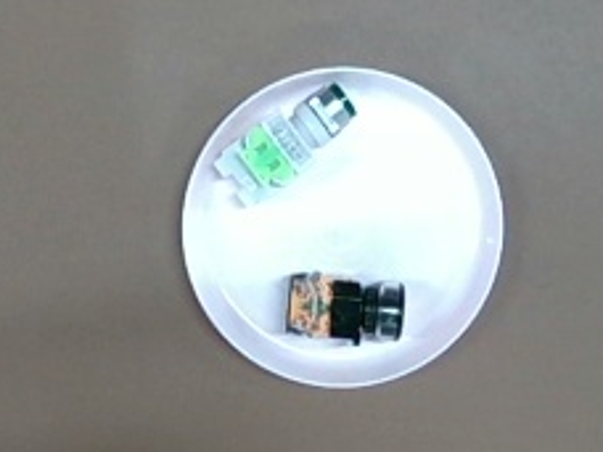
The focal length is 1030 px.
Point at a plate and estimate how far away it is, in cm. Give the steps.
Location: (400, 199)
Opposite edges: (342, 67), (342, 387)
Size in pixels = 387 - 67 = 320 px
Real size ≈ 18.6 cm
Depth = focal length * real size / size in pixels = 1030 * 18.6 / 320 = 59.9 cm
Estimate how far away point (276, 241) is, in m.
0.604
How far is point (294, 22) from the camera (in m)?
0.593
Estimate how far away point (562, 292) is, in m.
0.606
